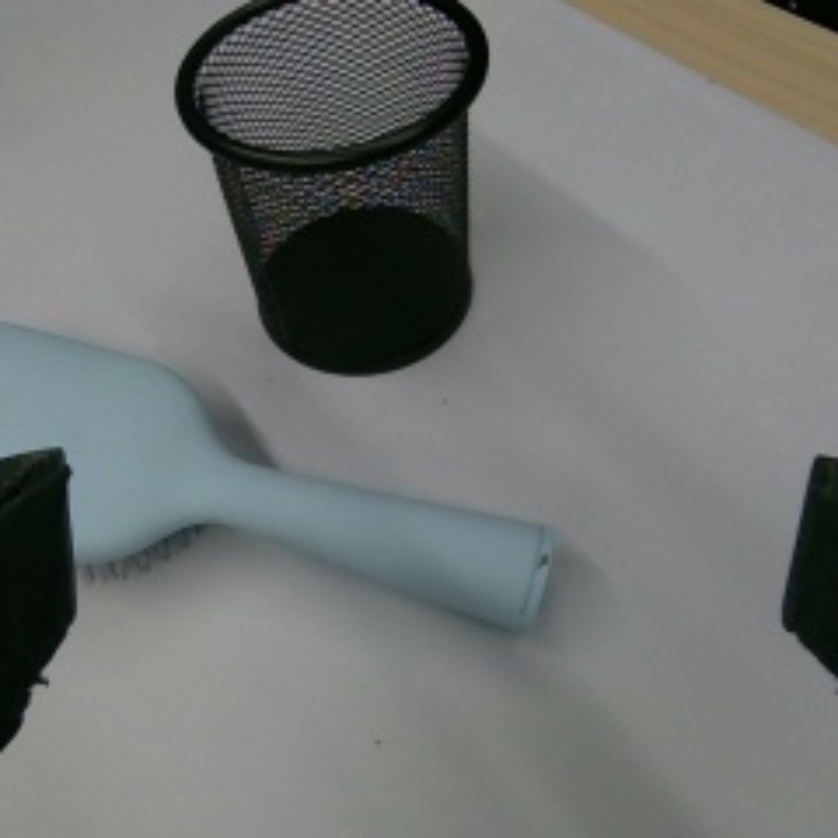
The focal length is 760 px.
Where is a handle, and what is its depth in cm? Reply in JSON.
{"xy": [462, 556], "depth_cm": 20.4}
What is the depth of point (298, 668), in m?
0.22
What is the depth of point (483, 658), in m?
0.22
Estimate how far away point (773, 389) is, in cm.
25.1
